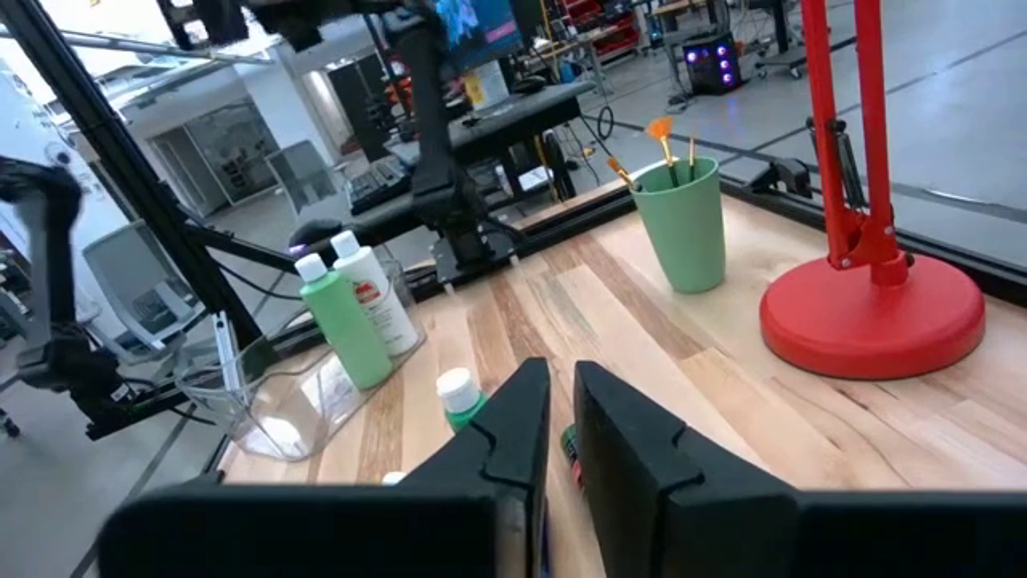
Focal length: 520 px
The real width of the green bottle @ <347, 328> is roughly 4.9 centimetres.
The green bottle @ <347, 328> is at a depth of 58.6 centimetres.
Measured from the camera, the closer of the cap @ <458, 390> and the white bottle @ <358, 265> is the cap.
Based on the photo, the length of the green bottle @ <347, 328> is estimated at 16.7 centimetres.
